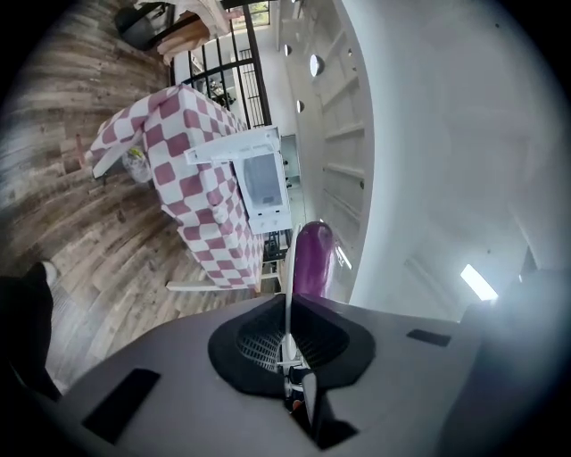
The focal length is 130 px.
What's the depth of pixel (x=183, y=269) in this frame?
Roughly 105.4 cm from the viewpoint.
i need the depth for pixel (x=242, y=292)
Roughly 225.3 cm from the viewpoint.
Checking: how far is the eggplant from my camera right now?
The camera is 13.4 cm from the eggplant.
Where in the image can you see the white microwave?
(x=262, y=182)
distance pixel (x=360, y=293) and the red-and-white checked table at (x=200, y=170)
Around 370.6 cm, point to point.
